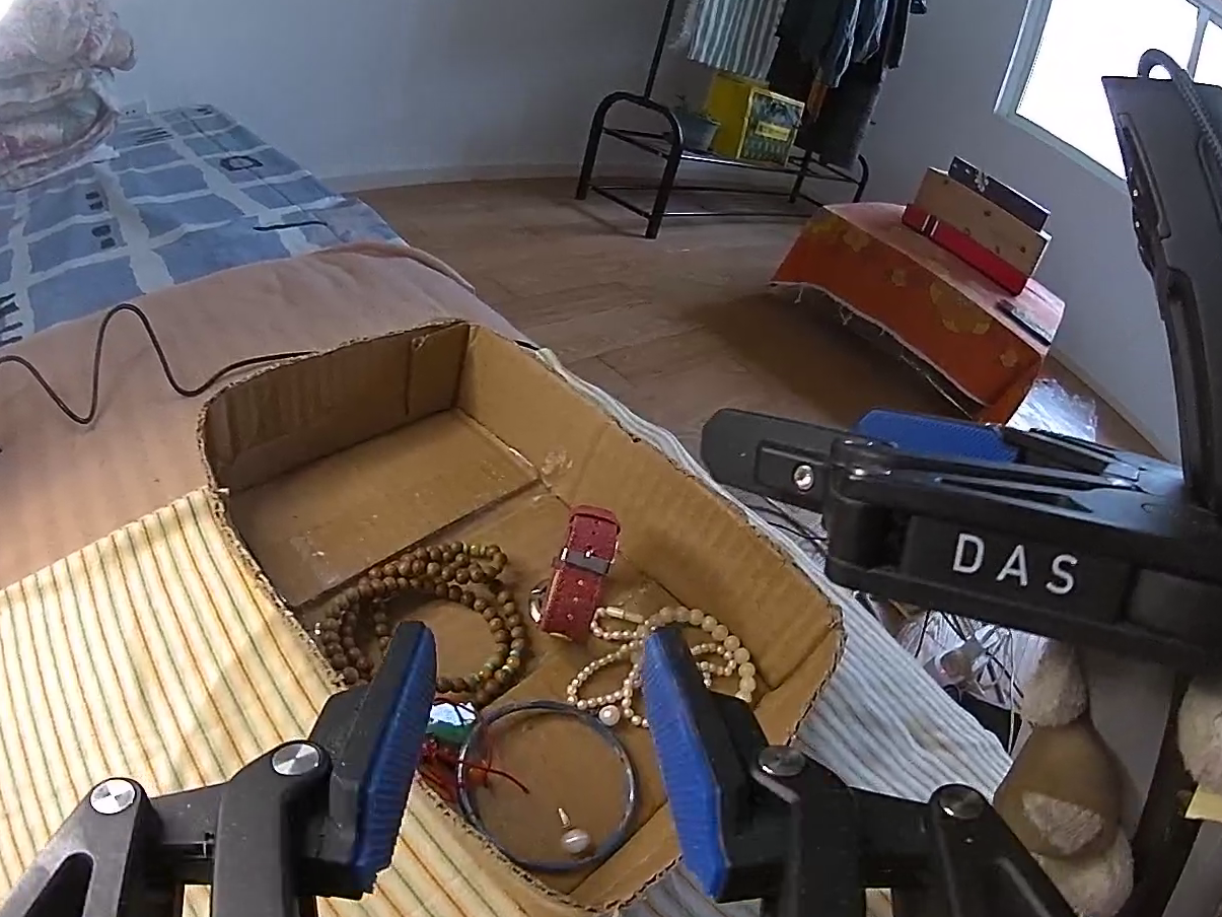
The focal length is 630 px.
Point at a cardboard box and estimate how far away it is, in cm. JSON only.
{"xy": [342, 459], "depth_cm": 32.2}
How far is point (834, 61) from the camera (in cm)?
152.0
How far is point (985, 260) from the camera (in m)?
1.29
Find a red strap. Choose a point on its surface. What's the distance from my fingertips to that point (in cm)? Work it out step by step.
Where the fingertips would meet: pixel (532, 646), depth ~ 13.1 cm
Red strap: pixel (579, 572), depth ~ 23.7 cm
Forward = object depth - fingertip depth = 23.7 - 13.1 = 10.6 cm
Right of the fingertips ~ 1.8 cm
Down from the fingertips ~ -0.1 cm
Distance = sqrt(forward**2 + right**2 + down**2) = sqrt(10.6**2 + 1.8**2 + (-0.1)**2) = 10.8 cm
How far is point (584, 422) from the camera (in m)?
0.31
